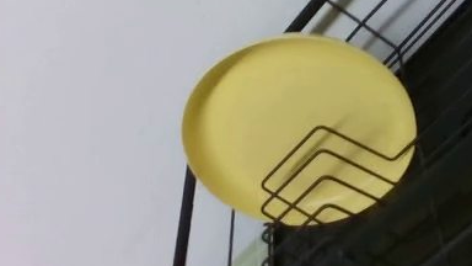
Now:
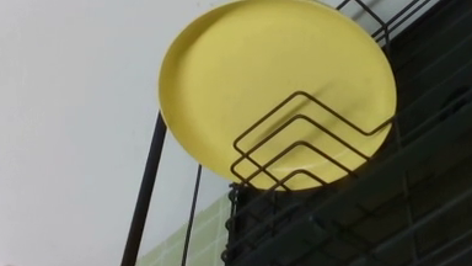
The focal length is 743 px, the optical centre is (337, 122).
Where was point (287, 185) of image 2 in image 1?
[318, 219]
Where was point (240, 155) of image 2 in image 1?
[269, 195]
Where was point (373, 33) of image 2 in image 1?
[385, 60]
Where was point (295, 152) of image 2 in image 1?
[322, 186]
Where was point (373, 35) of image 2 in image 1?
[385, 61]
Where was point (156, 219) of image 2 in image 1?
out of view
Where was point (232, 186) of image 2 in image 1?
[267, 225]
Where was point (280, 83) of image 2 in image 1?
[300, 120]
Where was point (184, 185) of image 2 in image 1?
[221, 229]
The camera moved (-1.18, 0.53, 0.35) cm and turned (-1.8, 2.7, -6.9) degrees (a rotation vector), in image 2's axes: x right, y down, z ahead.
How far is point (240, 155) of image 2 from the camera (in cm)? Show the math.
In image 1: (269, 195)
Lens distortion: small
Without the rotation = (269, 195) rotated by (1.8, -2.7, 6.9) degrees = (227, 161)
Shift in x = 227 - 240 = -13 px
Pixels from centre = 227 - 337 = -110 px
Depth = (focal length * move right - pixels from centre * move ahead) / shift = (743 * (-1.18) - (-110) * 0.35) / (-13) = (-876.74 - (-38.5)) / (-13) = -838.24 / (-13) = 64.5 cm
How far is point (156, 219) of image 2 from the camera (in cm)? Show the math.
In image 1: out of view, so can't triangulate
Depth ≈ 85.6 cm
